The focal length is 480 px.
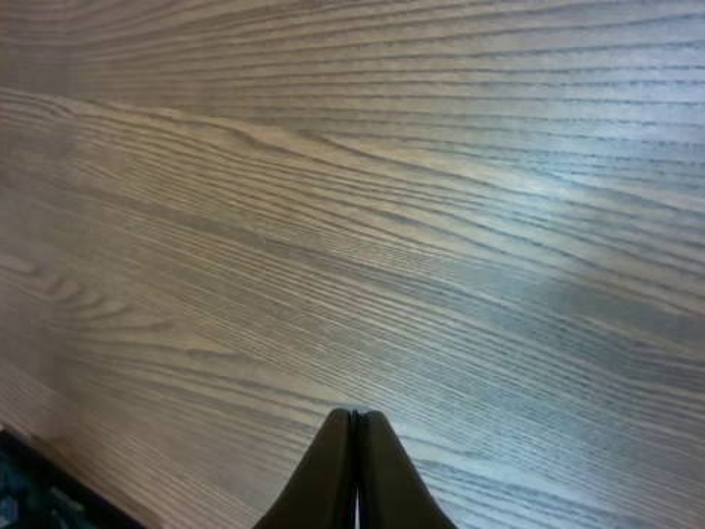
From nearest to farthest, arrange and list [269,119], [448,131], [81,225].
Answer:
1. [448,131]
2. [269,119]
3. [81,225]

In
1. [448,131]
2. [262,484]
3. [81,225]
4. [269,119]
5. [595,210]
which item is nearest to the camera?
[595,210]

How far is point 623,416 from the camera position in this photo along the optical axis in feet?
0.79

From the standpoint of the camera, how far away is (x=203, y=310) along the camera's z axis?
0.37 m

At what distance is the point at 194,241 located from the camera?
36.0cm

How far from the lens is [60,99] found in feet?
1.35

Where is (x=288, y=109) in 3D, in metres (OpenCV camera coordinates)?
(-0.041, -0.100, 0.307)

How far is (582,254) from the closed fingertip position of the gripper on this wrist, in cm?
18.9

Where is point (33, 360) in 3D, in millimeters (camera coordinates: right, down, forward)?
(-328, 99, 487)

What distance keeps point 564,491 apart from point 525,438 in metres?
0.03

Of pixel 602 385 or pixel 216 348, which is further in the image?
pixel 216 348

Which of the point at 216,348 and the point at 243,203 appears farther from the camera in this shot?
the point at 216,348

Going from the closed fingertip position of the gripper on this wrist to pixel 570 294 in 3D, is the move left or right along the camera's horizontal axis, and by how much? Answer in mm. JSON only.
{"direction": "right", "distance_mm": 112}

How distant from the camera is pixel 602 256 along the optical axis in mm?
235

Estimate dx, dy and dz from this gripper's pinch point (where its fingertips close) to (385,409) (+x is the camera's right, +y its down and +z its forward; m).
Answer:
(0.021, 0.058, 0.209)

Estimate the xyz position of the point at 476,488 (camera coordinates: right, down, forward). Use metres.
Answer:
(0.074, 0.133, 0.282)

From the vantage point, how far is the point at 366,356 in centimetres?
30.5

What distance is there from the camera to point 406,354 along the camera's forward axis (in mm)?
292

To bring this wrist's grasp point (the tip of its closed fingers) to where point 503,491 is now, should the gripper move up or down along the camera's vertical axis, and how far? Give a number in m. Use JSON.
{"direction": "down", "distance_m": 0.097}

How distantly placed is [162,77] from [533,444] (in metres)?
0.35

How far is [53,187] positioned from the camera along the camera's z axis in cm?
43.2

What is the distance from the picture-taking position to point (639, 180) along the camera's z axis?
22.3 centimetres

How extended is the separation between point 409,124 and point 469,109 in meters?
0.04

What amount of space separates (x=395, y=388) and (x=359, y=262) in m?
0.08

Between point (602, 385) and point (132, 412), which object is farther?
point (132, 412)

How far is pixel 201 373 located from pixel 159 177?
6.18 inches

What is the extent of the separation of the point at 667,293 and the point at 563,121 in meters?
0.10
